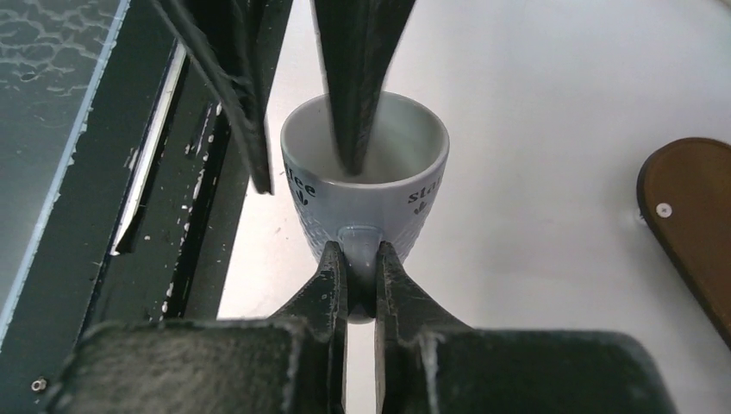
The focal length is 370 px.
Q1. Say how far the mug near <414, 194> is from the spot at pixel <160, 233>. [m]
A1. 0.256 meters

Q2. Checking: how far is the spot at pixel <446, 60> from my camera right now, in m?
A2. 0.347 meters

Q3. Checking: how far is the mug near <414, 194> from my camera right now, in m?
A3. 0.138 meters

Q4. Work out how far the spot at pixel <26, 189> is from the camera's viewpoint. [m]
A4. 0.317 meters

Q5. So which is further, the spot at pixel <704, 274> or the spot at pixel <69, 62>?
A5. the spot at pixel <69, 62>

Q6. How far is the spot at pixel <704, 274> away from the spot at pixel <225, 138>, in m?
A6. 0.399 meters

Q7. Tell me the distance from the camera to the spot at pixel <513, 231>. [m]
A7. 0.306 meters

